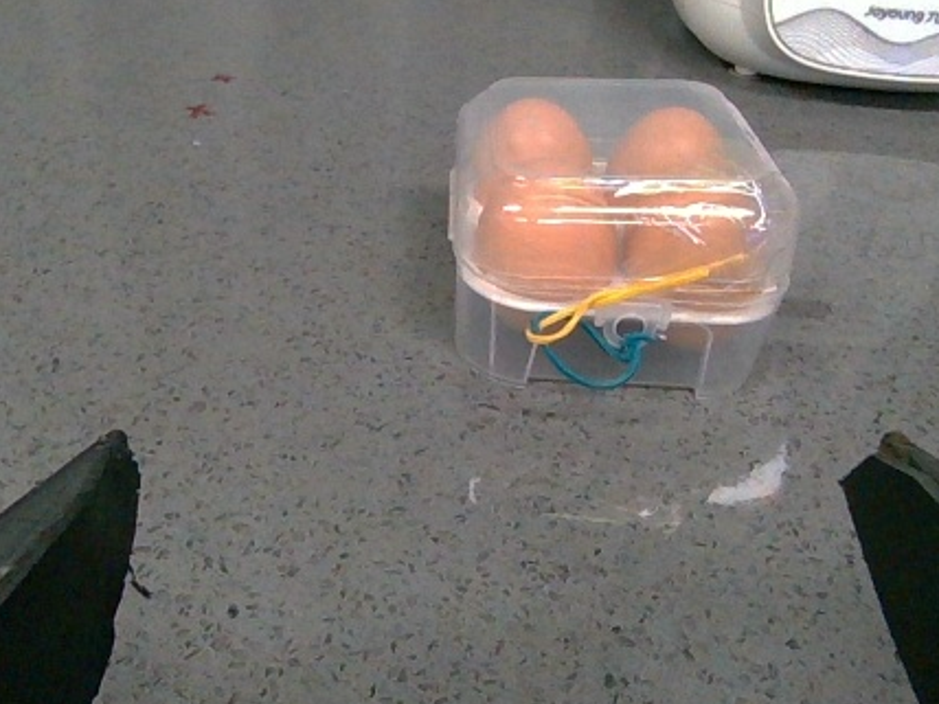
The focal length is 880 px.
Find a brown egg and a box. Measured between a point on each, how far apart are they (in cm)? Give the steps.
Brown egg: pixel (545, 235), depth ≈ 24.8 cm
Box: pixel (624, 213), depth ≈ 24.7 cm
Offset in the image plane ≈ 2.3 cm
Depth offset = 24.8 − 24.7 = 0.1 cm
Distance = √(offset in the image plane² + depth offset²) = √(2.3² + 0.1²) = 2.3 cm
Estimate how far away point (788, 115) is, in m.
0.476
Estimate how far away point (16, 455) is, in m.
0.234
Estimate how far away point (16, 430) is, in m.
0.241
